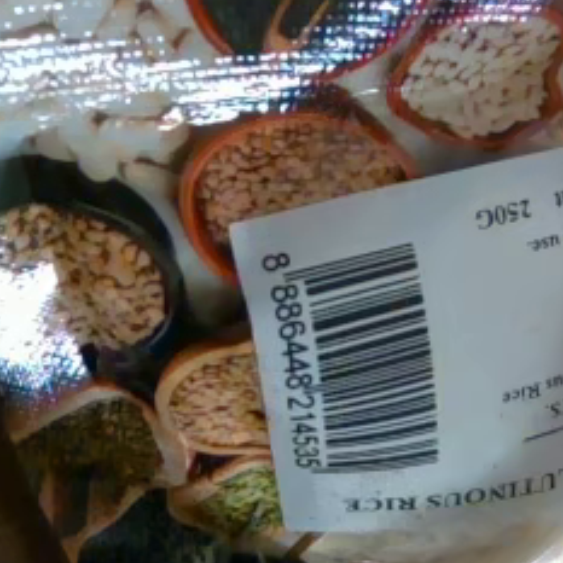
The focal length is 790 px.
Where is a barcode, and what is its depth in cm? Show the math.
Pixel: (375, 387)
Opposite edges: (317, 369), (432, 352)
Span in the image = √((432 - 317)² + (369 - 352)²) = 116 px
Real span ≈ 1.3 cm
Depth = focal length × real span / span in the image = 790 × 1.3 / 116 = 8.9 cm
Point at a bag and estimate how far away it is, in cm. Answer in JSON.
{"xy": [192, 102], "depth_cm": 7.3}
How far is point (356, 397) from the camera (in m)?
0.08
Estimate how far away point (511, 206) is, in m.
0.08
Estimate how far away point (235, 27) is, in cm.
7.2
